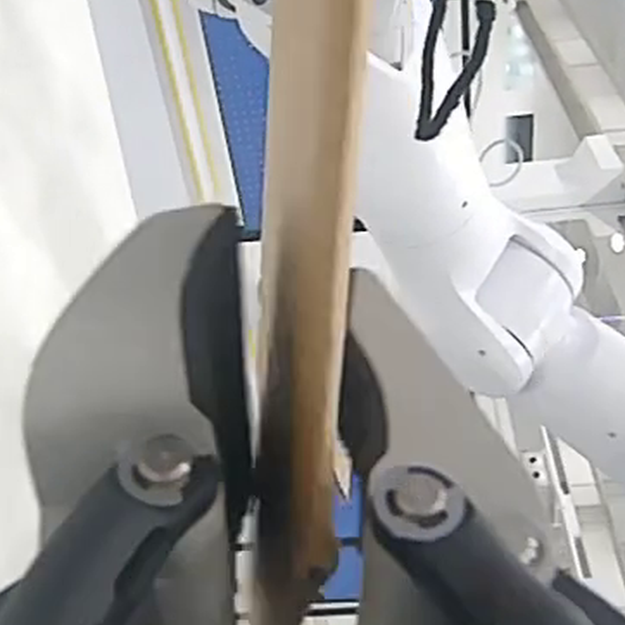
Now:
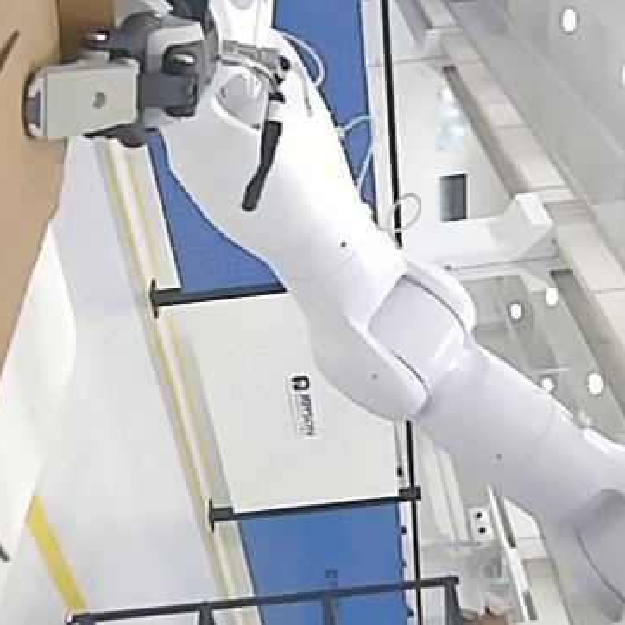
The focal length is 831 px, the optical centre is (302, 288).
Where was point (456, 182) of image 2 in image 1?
[523, 122]
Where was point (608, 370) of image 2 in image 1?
out of view
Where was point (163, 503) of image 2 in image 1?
hidden
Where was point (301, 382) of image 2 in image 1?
hidden
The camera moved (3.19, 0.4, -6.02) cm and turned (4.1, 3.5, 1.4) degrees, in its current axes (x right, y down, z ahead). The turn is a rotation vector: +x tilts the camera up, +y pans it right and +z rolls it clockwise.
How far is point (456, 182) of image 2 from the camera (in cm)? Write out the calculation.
Same point in image 1: (523, 122)
Lens distortion: small
With the camera's turn undone = (523, 122) rotated by (-4.1, -3.5, -1.4) degrees = (464, 180)
Disparity in x = 464 − 456 = 8 px, too small to triangulate
Estimated depth ≈ 655.7 cm
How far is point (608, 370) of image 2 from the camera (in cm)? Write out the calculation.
Same point in image 1: out of view, so can't triangulate
Estimated depth ≈ 585.0 cm
